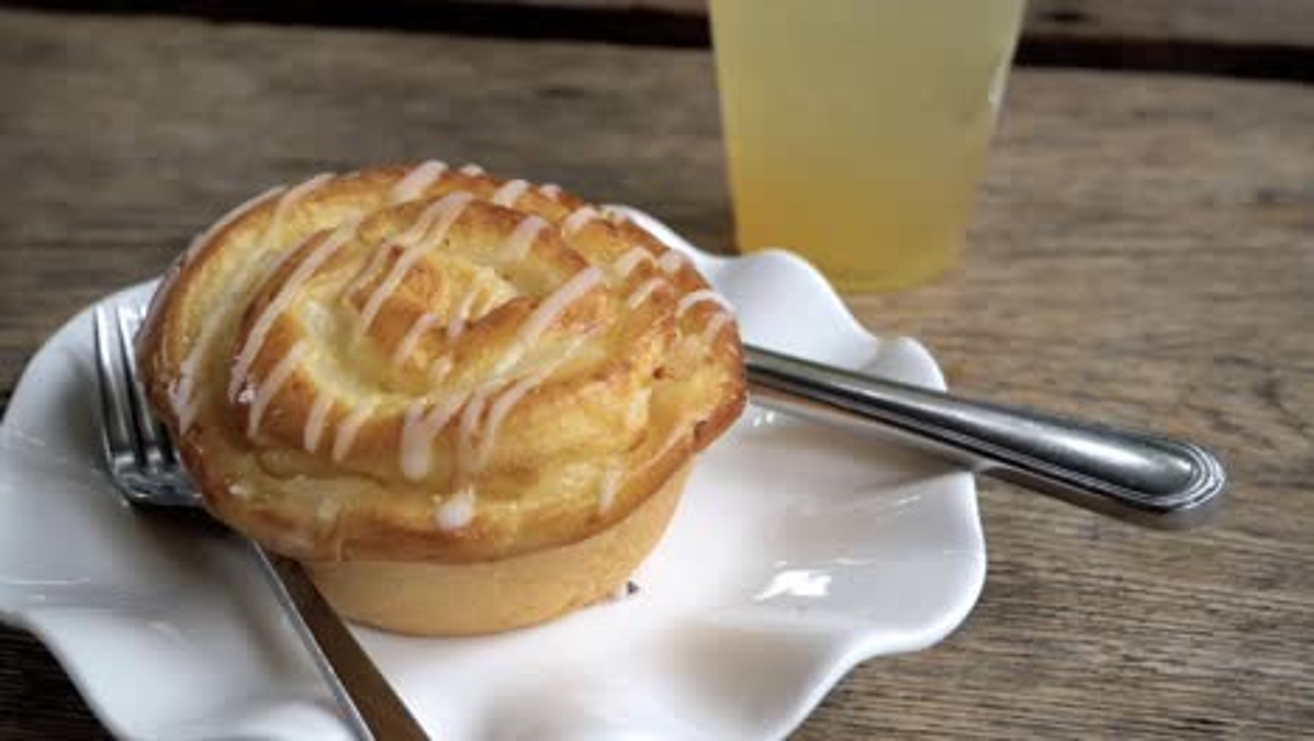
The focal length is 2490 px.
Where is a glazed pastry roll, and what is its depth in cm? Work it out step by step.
Position in the image: (442, 388)
Edges: (138, 349), (722, 428)
Apparent span = √((722 − 138)² + (428 − 349)²) = 589 px
Physical span ≈ 9.5 cm
Depth = focal length × physical span / apparent span = 2490 × 9.5 / 589 = 40.2 cm
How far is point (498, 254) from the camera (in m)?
0.422
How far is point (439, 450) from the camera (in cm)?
38.9
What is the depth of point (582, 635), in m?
0.406
